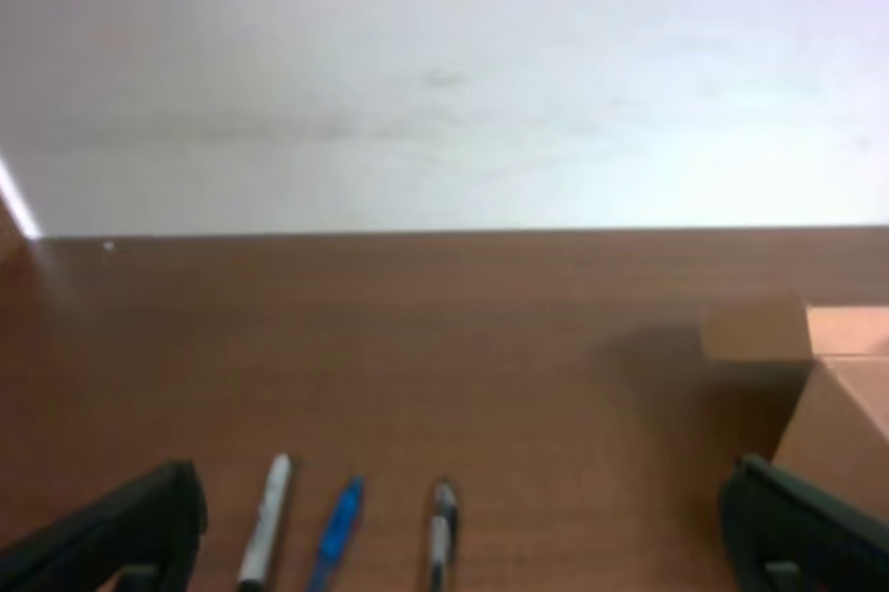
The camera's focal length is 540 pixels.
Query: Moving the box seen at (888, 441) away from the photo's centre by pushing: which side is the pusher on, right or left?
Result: left
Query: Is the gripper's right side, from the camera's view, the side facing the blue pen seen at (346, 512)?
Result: no
